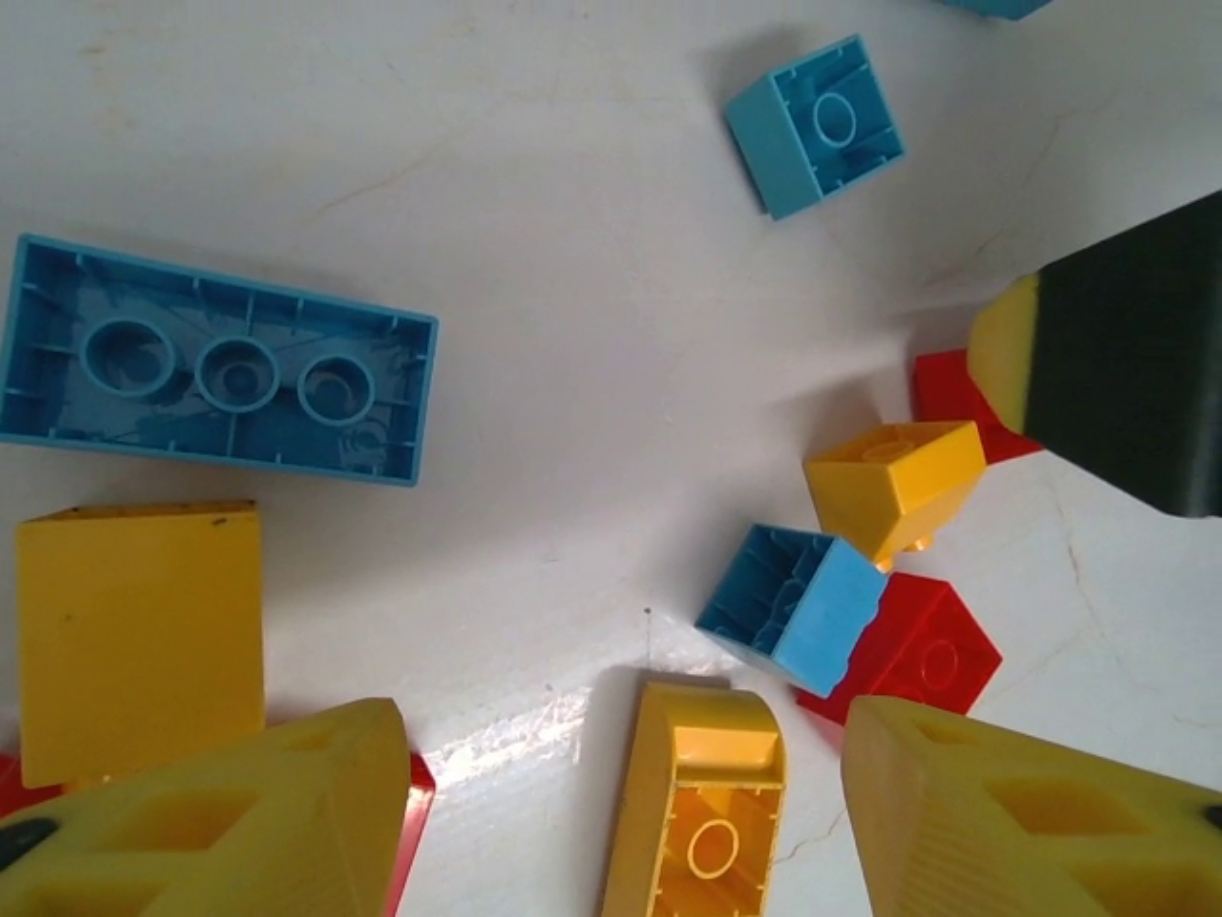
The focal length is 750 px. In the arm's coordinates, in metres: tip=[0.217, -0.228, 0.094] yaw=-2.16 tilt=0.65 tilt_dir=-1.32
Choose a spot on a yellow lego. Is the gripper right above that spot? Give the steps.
Yellow lego: at (707, 765)
Spot straight below the gripper: (462, 626)
Gap right in the image ≈ 0.050 m
Gap up in the image ≈ -0.033 m
Image right, in the arm's axes = (cos(yaw), sin(yaw)) = (cos(-2.16), sin(-2.16)) = (-0.556, -0.831)
Image up, in the arm's axes = (-sin(yaw), cos(yaw)) = (0.831, -0.556)
Move = gap right * image right + gap up * image up = 0.050 * (-0.556, -0.831) + (-0.033) * (0.831, -0.556) = (-0.055, -0.023) m
Goal = tip + move = (0.217, -0.228) + (-0.055, -0.023) = (0.162, -0.251) m
Distance to move = sqrt((-0.055)^2 + (-0.023)^2) = 0.060 m
Lined up (within 0.02 m)? 0.060 >= 0.02, so no
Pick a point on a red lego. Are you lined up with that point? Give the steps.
Red lego: at (944, 390)
Spot straight below the gripper: (462, 626)
Gap right in the image ≈ 0.132 m
Gap up in the image ≈ 0.055 m
Image right, in the arm's axes = (cos(yaw), sin(yaw)) = (cos(-2.16), sin(-2.16)) = (-0.556, -0.831)
Image up, in the arm's axes = (-sin(yaw), cos(yaw)) = (0.831, -0.556)
Move = gap right * image right + gap up * image up = 0.132 * (-0.556, -0.831) + 0.055 * (0.831, -0.556) = (-0.028, -0.140) m
Goal = tip + move = (0.217, -0.228) + (-0.028, -0.140) = (0.189, -0.368) m
Distance to move = sqrt((-0.028)^2 + (-0.140)^2) = 0.143 m
Lined up (within 0.02 m)? 0.143 >= 0.02, so no
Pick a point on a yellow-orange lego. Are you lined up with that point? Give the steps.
Yellow-orange lego: at (138, 597)
Spot straight below the gripper: (462, 626)
Gap right in the image ≈ -0.058 m
Gap up in the image ≈ 0.014 m
Image right, in the arm's axes = (cos(yaw), sin(yaw)) = (cos(-2.16), sin(-2.16)) = (-0.556, -0.831)
Image up, in the arm's axes = (-sin(yaw), cos(yaw)) = (0.831, -0.556)
Move = gap right * image right + gap up * image up = -0.058 * (-0.556, -0.831) + 0.014 * (0.831, -0.556) = (0.044, 0.040) m
Goal = tip + move = (0.217, -0.228) + (0.044, 0.040) = (0.261, -0.188) m
Distance to move = sqrt(0.044^2 + 0.040^2) = 0.059 m
Lined up (within 0.02 m)? 0.059 >= 0.02, so no
